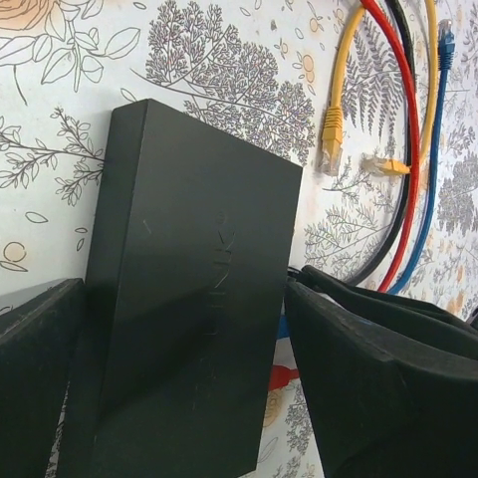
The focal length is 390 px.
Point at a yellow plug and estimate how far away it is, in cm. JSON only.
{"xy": [333, 128], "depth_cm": 24.8}
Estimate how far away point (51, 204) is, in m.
0.143
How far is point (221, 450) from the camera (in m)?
0.182
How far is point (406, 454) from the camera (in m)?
0.069
